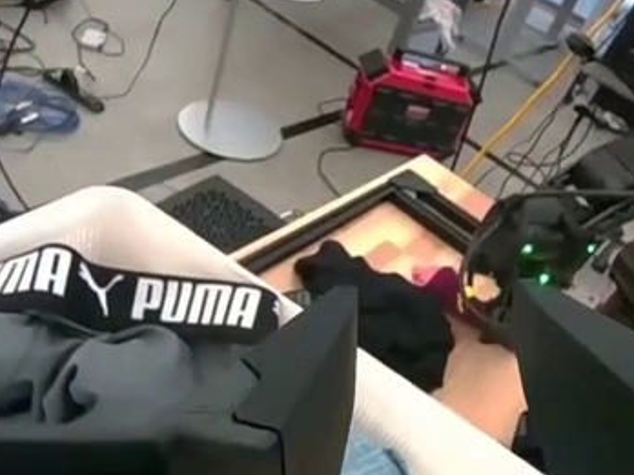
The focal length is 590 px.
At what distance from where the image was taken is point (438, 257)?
2.708 feet

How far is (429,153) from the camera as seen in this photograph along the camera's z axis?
257.7 centimetres

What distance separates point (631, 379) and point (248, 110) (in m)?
2.560

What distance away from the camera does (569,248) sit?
0.568 meters

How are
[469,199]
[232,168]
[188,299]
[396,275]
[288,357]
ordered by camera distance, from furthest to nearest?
1. [232,168]
2. [469,199]
3. [396,275]
4. [188,299]
5. [288,357]

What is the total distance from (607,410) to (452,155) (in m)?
2.619

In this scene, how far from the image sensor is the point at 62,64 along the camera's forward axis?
8.025ft

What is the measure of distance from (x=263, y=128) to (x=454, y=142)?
82.9 cm

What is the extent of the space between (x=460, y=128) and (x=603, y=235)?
2025mm

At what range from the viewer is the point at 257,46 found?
3092mm

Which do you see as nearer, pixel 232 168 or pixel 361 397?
pixel 361 397

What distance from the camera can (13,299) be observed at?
12.19 inches

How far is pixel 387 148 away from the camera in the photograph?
100.47 inches

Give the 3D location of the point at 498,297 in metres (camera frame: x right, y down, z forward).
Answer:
(0.203, 0.067, 0.644)

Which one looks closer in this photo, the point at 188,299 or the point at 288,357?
the point at 288,357

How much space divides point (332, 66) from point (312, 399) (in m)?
3.245

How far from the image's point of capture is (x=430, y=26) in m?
2.944

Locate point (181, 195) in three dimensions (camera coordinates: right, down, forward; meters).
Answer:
(-0.248, -0.079, 1.130)

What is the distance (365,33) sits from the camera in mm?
3690

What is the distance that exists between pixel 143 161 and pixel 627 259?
1766 millimetres

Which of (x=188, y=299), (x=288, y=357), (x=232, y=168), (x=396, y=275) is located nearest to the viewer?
(x=288, y=357)

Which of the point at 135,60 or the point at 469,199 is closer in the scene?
the point at 469,199

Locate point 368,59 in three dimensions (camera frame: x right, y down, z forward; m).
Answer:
(0.219, -0.746, 2.431)
